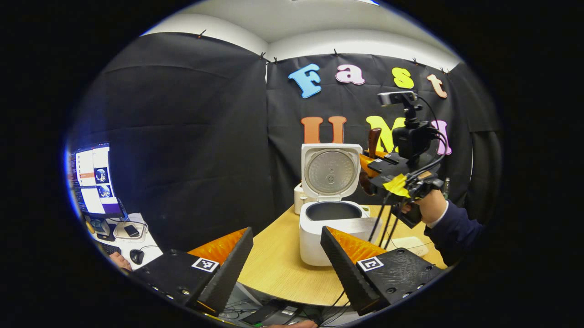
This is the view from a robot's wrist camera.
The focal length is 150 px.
Need to know the nearer one: the wooden table at (278, 269) or point (222, 115).
1) the wooden table at (278, 269)
2) point (222, 115)
1
I'm wondering how far the wooden table at (278, 269) is from the white rice cooker at (336, 224).
1) 1.61 meters
2) 0.84 meters
3) 0.23 meters
4) 0.44 meters
3
Say the depth of the small white container at (299, 198).
1) 0.71 meters
2) 0.39 meters
3) 0.21 meters
1
More than 1.4 meters between the camera and point (371, 215)?
1) Yes
2) No
2
Quick one: depth of the white rice cooker at (336, 224)?
1) 0.15 meters
2) 0.31 meters
3) 1.37 meters
4) 0.66 meters
2
Point (378, 147) and point (192, 229): which is further from the camera?
1) point (378, 147)
2) point (192, 229)
1
Camera distance of point (312, 108)?
1) 0.96 meters
2) 2.06 meters
1
